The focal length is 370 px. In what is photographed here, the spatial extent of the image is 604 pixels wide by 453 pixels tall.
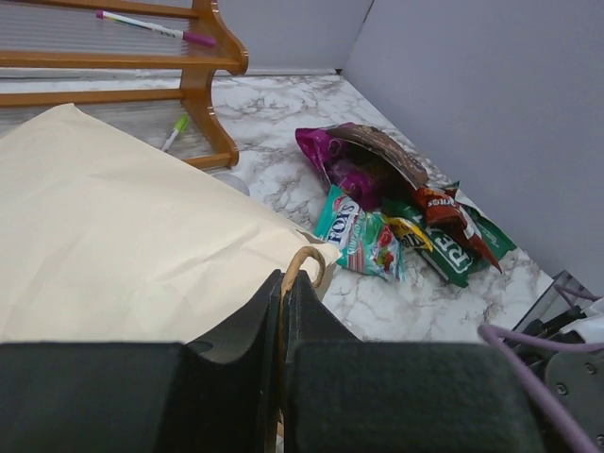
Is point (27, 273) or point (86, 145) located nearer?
point (27, 273)

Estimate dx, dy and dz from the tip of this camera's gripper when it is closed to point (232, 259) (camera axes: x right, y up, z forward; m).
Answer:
(-0.036, 0.002, 0.073)

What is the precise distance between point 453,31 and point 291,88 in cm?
37.1

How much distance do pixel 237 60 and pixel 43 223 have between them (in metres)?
0.354

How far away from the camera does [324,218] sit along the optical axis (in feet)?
1.859

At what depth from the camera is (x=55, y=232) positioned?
22.2 cm

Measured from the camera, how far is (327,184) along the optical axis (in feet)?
2.147

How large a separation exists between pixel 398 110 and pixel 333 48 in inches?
9.23

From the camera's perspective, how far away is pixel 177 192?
0.264 meters

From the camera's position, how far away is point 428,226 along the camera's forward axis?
0.602 m

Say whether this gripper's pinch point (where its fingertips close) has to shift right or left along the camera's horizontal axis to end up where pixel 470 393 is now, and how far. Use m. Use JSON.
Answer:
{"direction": "right", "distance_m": 0.021}

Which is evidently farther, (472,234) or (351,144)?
(351,144)

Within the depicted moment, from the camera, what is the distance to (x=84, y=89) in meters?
0.577

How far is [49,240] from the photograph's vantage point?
21.8 cm

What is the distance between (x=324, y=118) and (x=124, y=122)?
40.7cm

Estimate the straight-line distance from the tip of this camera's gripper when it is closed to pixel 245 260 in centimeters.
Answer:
8.0

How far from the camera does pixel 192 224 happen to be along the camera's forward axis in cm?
23.7

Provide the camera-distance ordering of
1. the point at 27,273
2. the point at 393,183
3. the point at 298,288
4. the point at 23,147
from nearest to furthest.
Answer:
1. the point at 298,288
2. the point at 27,273
3. the point at 23,147
4. the point at 393,183

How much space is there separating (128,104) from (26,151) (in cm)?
36.2

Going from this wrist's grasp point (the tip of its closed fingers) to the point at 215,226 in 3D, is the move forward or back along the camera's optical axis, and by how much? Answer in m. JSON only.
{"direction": "forward", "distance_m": 0.089}

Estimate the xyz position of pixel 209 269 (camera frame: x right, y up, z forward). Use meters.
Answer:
(-0.055, -0.022, 0.214)

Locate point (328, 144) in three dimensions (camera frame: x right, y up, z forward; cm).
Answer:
(4.0, 14.8, 63.4)

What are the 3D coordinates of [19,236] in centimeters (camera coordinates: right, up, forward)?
(-17.1, -0.3, 21.8)

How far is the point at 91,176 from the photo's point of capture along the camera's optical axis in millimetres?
260

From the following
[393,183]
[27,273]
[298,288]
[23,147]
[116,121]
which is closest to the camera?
[298,288]

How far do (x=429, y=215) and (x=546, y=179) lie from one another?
1.098 feet

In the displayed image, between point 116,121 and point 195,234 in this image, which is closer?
point 195,234
